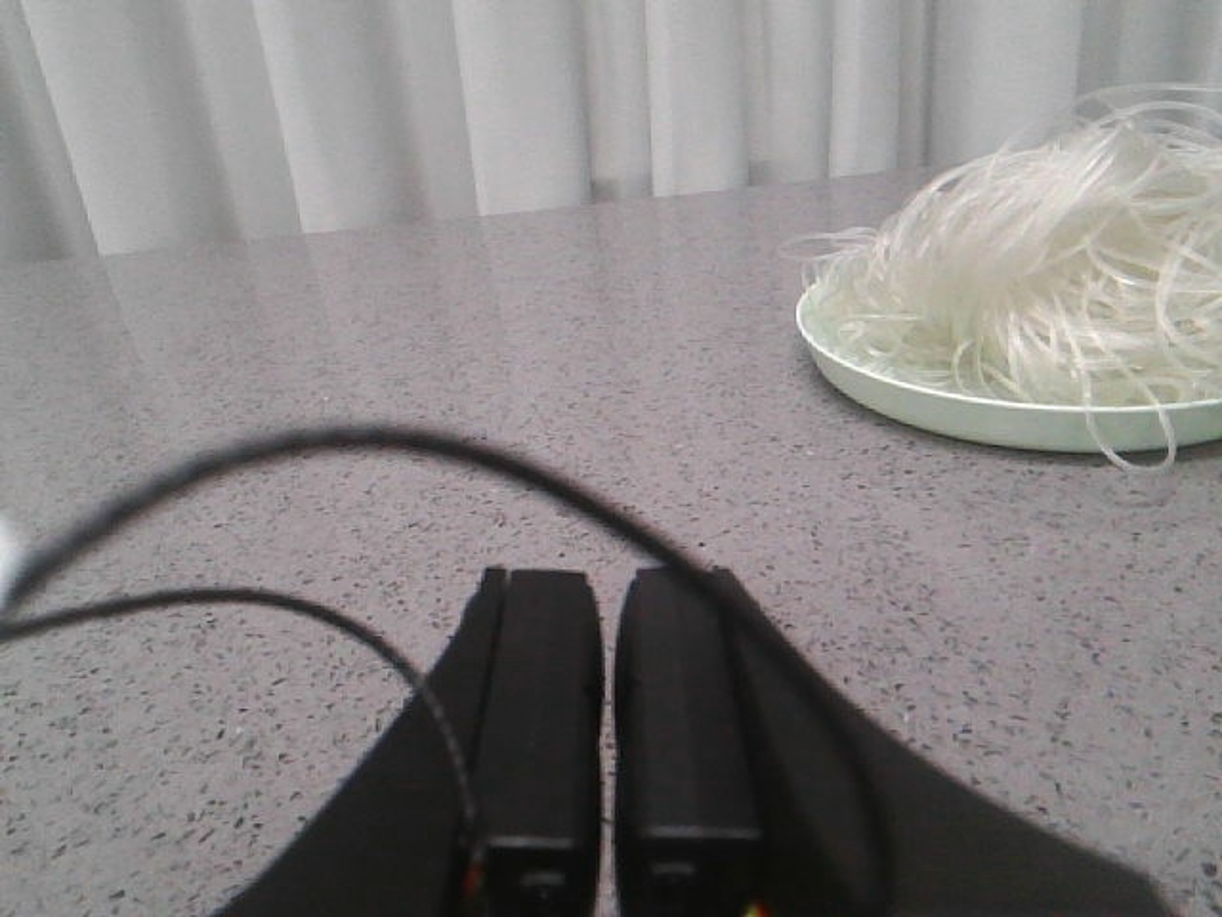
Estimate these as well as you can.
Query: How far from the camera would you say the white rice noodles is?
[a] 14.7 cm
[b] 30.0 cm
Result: b
